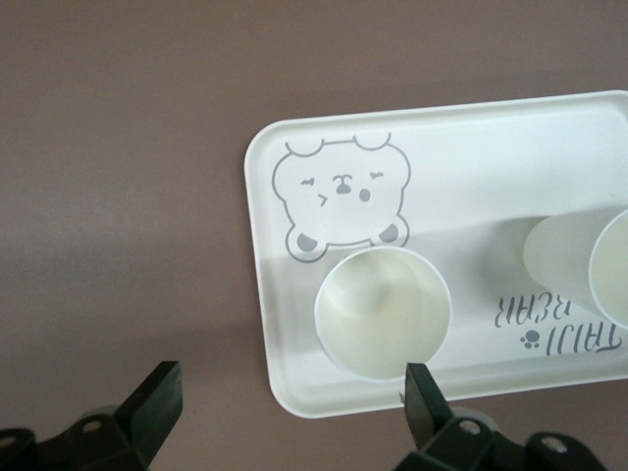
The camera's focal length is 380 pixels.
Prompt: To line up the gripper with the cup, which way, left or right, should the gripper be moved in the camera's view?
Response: right

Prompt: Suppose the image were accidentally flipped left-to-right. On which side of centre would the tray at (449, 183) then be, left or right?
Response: left

